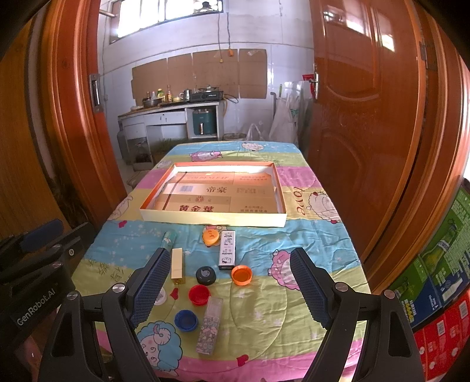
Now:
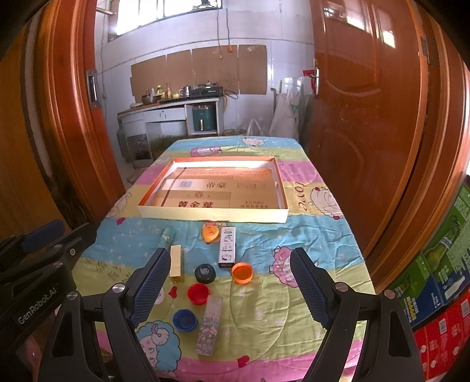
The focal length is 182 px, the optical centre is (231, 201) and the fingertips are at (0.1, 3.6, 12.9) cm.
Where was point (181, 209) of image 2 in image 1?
[182, 213]
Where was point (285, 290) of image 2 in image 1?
[283, 292]
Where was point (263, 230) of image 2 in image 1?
[262, 234]
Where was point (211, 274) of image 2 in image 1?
[212, 276]
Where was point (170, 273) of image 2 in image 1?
[172, 275]
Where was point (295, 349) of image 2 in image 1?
[293, 349]
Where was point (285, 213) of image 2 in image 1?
[283, 218]
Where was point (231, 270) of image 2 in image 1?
[231, 272]
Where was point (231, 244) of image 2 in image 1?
[231, 248]
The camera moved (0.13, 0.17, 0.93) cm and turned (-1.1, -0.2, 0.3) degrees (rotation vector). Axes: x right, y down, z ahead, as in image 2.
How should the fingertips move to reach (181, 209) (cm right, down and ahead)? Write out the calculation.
In image 1: (182, 213)
Lens distortion: small
Without the rotation = (182, 213) rotated by (1.1, 0.2, -0.3) degrees = (183, 210)
Parallax in x = 183 - 181 = 2 px, too small to triangulate
Depth by eye ~ 33.2 cm
Right of the camera ~ -9.5 cm
Down from the camera ~ 1.5 cm
Offset = (right, down, depth) - fingertips = (-9.5, 1.5, 33.2) - (0.1, 3.6, 12.9) = (-9.6, -2.1, 20.3) cm
Between the fingers? no
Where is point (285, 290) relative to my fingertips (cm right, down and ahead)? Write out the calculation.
In image 1: (283, 292)
Lens distortion: too large to triangulate
Depth by eye ~ 22.4 cm
Right of the camera ~ 7.5 cm
Down from the camera ~ 12.5 cm
Offset = (right, down, depth) - fingertips = (7.5, 12.5, 22.4) - (0.1, 3.6, 12.9) = (7.4, 8.9, 9.5) cm
Between the fingers? no
